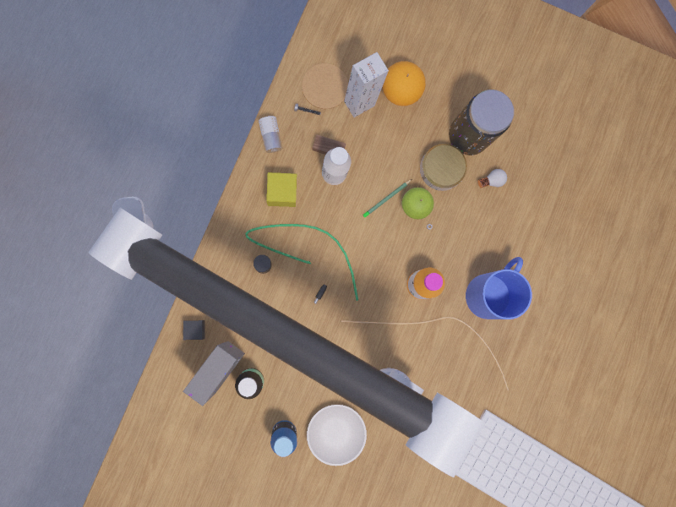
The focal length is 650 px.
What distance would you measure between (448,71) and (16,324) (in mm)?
1500

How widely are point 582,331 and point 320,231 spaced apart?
53.5 centimetres

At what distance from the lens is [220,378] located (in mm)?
1016

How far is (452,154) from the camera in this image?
1.229 meters

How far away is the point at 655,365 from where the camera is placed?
1253 millimetres

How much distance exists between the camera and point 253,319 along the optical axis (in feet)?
2.556

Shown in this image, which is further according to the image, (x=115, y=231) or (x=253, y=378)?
(x=253, y=378)

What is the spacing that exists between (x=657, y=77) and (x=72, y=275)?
1673mm

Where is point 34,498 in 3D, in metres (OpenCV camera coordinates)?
(-0.902, 0.726, 1.945)

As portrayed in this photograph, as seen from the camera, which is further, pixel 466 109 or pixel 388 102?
pixel 388 102

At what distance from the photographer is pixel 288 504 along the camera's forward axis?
1.180 m

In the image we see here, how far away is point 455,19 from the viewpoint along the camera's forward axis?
4.241 feet

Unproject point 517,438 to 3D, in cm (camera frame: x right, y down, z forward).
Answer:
(33.0, 33.9, 120.4)

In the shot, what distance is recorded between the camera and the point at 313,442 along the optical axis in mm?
1179

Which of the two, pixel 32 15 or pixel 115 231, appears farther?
pixel 32 15

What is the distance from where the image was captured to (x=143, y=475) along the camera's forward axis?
1167 millimetres

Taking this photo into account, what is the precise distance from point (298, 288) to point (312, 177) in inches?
8.31
